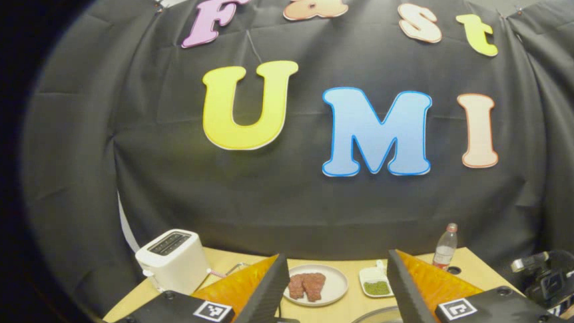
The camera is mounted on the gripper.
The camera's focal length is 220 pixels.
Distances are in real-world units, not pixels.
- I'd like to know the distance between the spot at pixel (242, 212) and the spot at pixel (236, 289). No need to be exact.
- 692 mm
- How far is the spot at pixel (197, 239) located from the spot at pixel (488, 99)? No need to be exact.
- 1242 mm
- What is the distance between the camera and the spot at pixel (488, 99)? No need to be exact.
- 525 mm
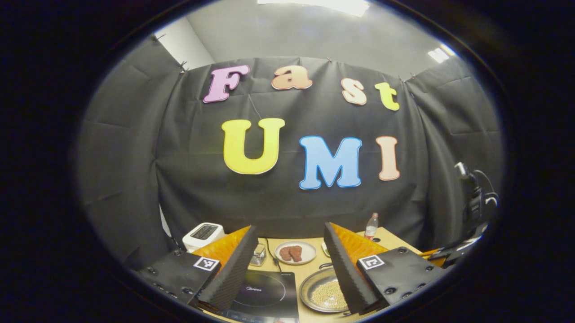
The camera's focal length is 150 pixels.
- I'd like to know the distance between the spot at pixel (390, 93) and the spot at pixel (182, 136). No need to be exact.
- 1590 mm
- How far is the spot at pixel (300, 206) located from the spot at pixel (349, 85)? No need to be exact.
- 991 mm
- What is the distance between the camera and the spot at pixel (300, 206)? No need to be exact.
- 794 mm
